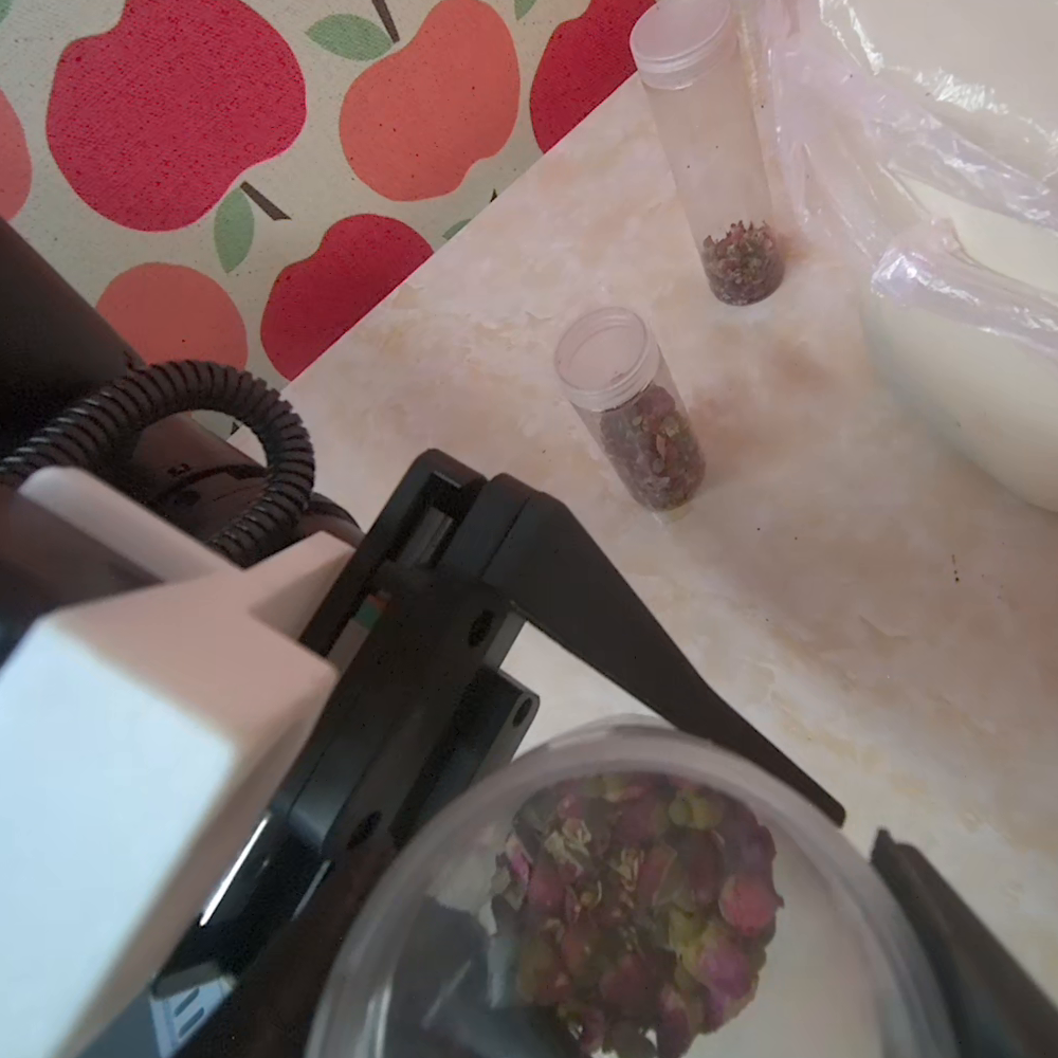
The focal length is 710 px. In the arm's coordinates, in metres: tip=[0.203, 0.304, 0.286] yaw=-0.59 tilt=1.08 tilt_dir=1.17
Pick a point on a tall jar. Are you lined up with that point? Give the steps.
Tall jar: pixel (689, 68)
Spot straight below the gripper: (834, 959)
Gap right in the image ≈ -0.002 m
Gap up in the image ≈ 0.361 m
Image right, in the arm's axes = (cos(yaw), sin(yaw)) = (cos(-0.59), sin(-0.59)) = (0.831, -0.556)
Image up, in the arm's axes = (-sin(yaw), cos(yaw)) = (0.556, 0.831)
Move = gap right * image right + gap up * image up = -0.002 * (0.831, -0.556) + 0.361 * (0.556, 0.831) = (0.199, 0.301) m
Target = tip + move = (0.203, 0.304) + (0.199, 0.301) = (0.402, 0.605) m
Length of the move = sqrt(0.199^2 + 0.301^2) = 0.361 m
Lined up (within 0.02 m)? 0.361 >= 0.02, so no
